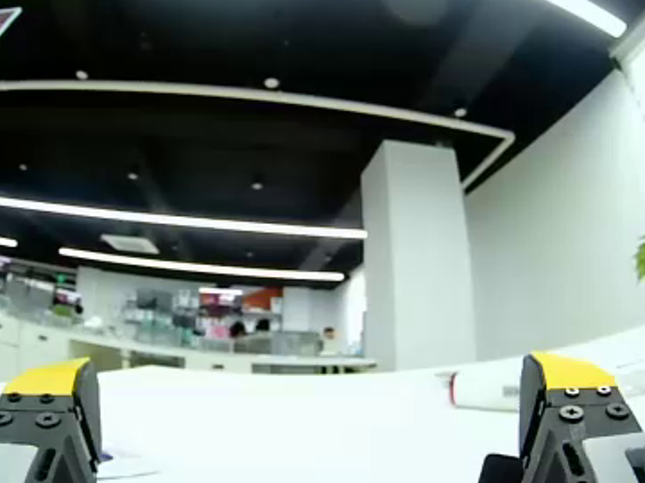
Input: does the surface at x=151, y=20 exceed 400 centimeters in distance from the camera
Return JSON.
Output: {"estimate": false}
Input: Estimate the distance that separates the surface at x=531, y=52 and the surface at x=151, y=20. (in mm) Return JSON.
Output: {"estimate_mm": 2675}
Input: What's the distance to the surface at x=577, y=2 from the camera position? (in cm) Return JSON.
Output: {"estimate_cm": 151.7}
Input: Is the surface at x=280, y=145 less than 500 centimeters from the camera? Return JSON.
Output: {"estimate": true}
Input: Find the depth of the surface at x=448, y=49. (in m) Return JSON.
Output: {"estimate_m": 2.272}
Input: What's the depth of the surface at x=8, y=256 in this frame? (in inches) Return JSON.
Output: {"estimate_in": 184.2}
